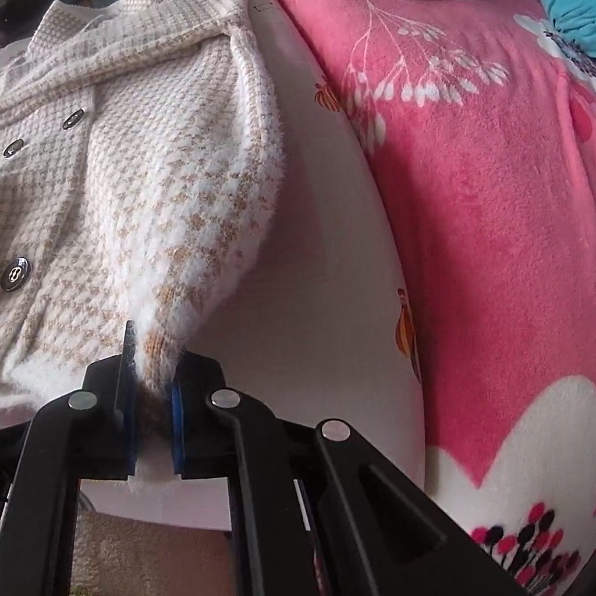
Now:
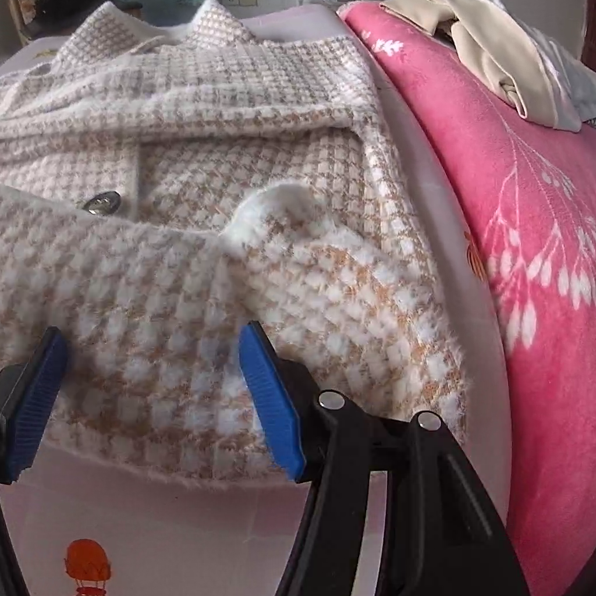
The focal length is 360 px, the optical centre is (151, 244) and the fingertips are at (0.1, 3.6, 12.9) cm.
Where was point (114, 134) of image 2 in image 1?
[76, 83]
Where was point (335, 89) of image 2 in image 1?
[218, 13]
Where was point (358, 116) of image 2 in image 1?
[220, 22]
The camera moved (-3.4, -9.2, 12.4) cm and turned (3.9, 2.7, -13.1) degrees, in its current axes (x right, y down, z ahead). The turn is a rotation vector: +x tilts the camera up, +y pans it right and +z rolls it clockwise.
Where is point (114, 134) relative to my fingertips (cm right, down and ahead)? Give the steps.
Same point in image 1: (76, 83)
Lens distortion: too large to triangulate
Depth by eye: about 24.4 cm
Right of the camera: about -2.6 cm
Down from the camera: about -7.8 cm
Offset = (right, down, depth) - fingertips = (-2.6, -7.8, 24.4) - (0.1, 3.6, 12.9) = (-2.7, -11.4, 11.5) cm
Would the fingertips close on that exact spot? no
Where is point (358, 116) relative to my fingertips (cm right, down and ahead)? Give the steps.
Same point in image 1: (220, 22)
Lens distortion: too large to triangulate
Depth by eye: about 20.1 cm
Right of the camera: about 13.9 cm
Down from the camera: about -8.6 cm
Offset = (right, down, depth) - fingertips = (13.9, -8.6, 20.1) - (0.1, 3.6, 12.9) = (13.8, -12.2, 7.2) cm
Would the fingertips close on that exact spot? no
